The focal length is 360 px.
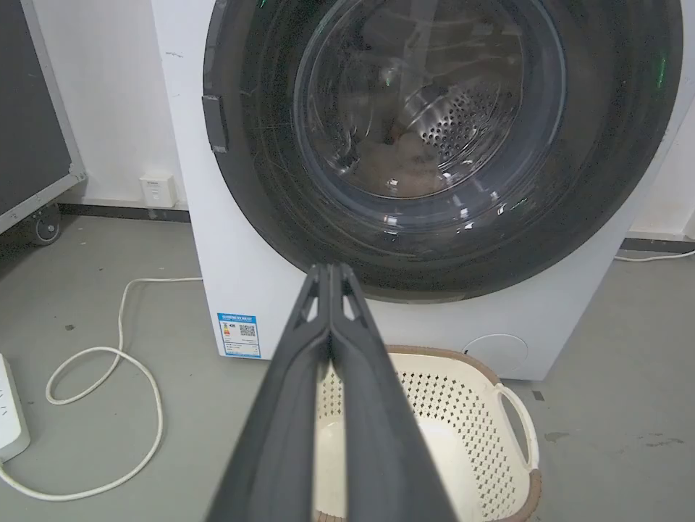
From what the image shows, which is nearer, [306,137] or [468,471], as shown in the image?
[306,137]

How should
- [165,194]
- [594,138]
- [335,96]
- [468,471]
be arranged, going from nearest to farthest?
[594,138] → [335,96] → [468,471] → [165,194]

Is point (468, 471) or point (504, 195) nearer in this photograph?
point (504, 195)

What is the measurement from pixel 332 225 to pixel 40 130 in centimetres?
96.1

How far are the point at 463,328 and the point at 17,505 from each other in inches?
28.15

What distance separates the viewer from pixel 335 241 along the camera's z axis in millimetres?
480

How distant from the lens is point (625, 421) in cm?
63.5

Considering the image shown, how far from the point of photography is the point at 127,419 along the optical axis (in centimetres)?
58.8

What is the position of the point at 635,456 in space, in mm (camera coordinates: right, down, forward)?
(475, 322, 583)

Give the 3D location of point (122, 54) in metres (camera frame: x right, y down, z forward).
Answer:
(-0.589, -0.541, 0.875)

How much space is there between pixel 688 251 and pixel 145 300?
156.8 centimetres

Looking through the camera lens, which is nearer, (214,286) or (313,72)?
(313,72)

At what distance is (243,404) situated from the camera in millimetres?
621

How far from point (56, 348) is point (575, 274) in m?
0.961

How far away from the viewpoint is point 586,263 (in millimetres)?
509

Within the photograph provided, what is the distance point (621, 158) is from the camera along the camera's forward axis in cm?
37.6

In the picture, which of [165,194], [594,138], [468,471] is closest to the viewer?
[594,138]

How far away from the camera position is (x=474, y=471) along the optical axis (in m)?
0.531

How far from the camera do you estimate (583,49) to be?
1.120ft

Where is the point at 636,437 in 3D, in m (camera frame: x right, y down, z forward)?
(0.497, 0.303, 0.609)

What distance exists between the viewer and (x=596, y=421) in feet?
2.079

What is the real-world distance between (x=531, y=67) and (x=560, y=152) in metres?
0.101

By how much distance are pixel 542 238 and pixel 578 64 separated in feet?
0.629
